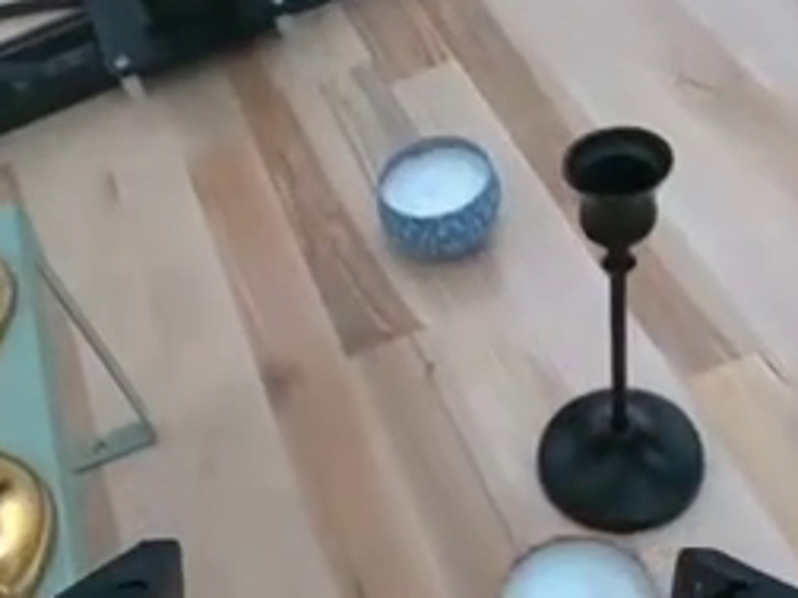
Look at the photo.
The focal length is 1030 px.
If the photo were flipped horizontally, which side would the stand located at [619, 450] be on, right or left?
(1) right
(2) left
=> 2
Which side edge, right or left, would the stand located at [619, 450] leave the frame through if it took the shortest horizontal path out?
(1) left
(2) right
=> 2
